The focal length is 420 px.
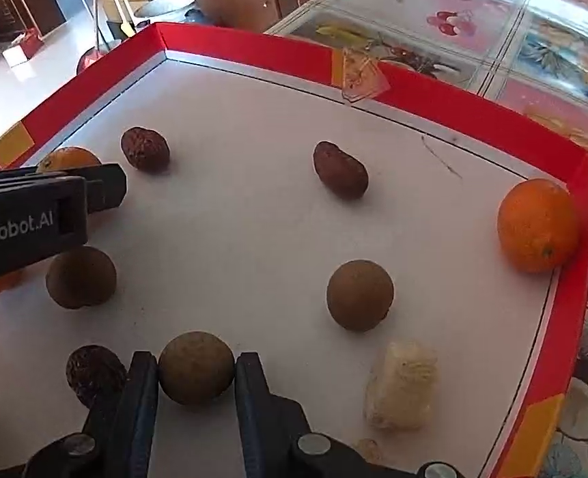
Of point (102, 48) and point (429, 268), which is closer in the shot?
point (429, 268)

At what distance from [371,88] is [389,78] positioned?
0.01 metres

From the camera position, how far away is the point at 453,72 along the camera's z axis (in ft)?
0.80

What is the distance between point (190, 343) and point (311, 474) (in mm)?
57

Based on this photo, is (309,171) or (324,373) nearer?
(324,373)

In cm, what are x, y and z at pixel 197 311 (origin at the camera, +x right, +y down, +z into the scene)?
(-3.4, 2.6, 14.4)

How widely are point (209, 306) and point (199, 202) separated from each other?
5.1 centimetres

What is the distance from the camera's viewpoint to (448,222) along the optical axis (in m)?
0.16

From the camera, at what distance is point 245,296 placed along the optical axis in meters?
0.15

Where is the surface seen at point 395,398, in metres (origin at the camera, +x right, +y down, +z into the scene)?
(0.029, 0.042, 0.106)

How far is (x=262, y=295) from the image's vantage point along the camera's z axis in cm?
14.8

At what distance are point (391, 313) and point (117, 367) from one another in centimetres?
9.2

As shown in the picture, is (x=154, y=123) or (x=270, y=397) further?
(x=154, y=123)

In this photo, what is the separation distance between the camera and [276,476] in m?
0.07

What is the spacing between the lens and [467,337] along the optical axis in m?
0.13

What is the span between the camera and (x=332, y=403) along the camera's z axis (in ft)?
0.41

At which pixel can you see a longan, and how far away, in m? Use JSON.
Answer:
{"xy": [197, 368], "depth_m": 0.112}

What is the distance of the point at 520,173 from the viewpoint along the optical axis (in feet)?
0.58
